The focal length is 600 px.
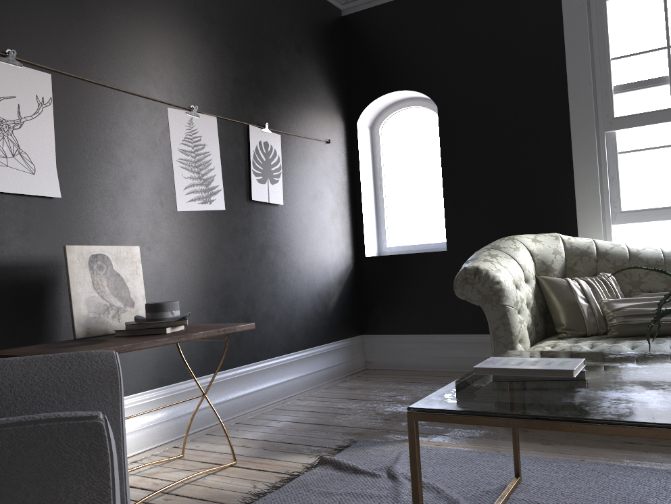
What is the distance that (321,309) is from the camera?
523 cm

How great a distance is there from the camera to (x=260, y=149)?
4.61 meters

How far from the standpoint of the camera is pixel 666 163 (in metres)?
4.51

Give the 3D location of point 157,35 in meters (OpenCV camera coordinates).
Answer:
(-1.12, -1.36, 3.79)

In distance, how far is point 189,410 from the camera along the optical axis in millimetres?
3755

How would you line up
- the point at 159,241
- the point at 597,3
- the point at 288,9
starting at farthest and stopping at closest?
the point at 288,9, the point at 597,3, the point at 159,241

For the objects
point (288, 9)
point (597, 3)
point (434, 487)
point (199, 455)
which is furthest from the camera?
point (288, 9)

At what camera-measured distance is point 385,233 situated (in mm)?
6042

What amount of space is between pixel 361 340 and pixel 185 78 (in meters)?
2.98

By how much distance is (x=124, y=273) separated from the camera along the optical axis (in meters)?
3.06

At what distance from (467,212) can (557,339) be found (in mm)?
1819

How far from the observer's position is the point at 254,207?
14.8ft

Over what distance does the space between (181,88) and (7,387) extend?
299cm

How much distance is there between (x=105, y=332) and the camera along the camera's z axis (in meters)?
2.90

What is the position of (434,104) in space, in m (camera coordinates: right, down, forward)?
(0.95, -1.41, 5.78)

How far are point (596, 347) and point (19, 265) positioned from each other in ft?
10.1

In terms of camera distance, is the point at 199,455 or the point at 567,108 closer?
the point at 199,455

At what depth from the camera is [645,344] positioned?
328cm

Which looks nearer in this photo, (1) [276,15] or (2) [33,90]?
(2) [33,90]

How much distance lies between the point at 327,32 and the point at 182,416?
3.77 metres

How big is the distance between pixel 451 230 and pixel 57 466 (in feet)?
16.1

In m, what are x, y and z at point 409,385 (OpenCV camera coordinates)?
(0.60, 1.08, 4.85)

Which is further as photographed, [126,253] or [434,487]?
[126,253]
